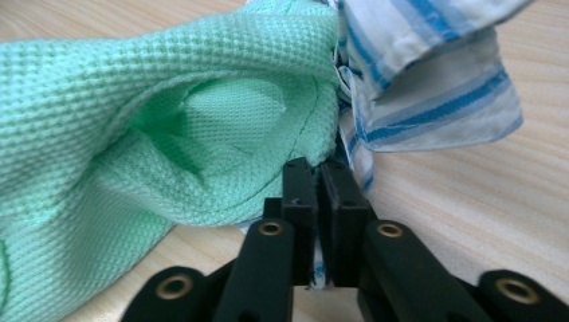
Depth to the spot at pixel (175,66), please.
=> The depth is 7.2 centimeters.
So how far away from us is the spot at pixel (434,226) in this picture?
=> About 10.6 centimeters.
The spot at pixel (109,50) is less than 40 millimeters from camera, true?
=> no
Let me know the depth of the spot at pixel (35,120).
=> It's 6.3 centimeters away.
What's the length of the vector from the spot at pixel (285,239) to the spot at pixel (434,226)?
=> It comes to 7.0 centimeters.
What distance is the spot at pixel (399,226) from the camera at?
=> 6.9 centimeters or so.
